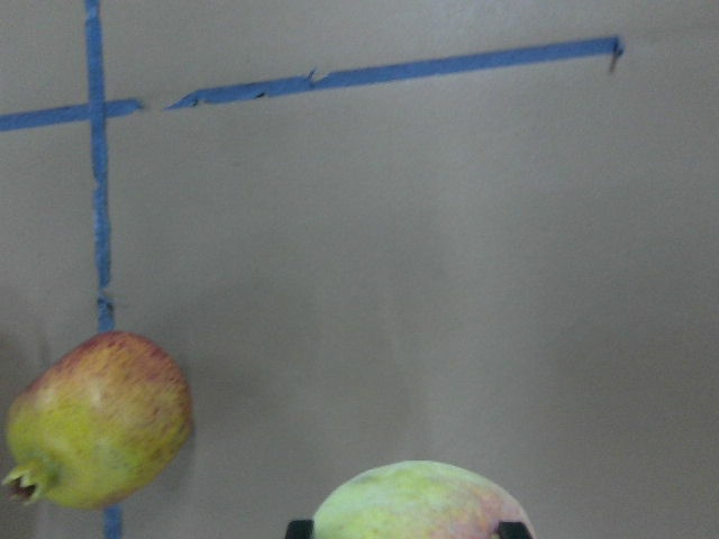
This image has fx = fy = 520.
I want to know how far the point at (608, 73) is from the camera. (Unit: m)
The z-distance from the camera to the point at (608, 73) is 0.296 metres.
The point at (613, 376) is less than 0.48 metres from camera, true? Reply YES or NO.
YES.
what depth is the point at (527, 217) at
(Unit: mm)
The point at (527, 217) lies at roughly 292 millimetres from the camera.
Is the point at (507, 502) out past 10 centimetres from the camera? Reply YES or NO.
YES.
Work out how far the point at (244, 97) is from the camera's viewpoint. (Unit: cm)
The distance from the camera to the point at (244, 97) is 30.7 centimetres.
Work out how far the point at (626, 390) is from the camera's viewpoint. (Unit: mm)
From the lens, the point at (626, 390) is about 281 millimetres away.
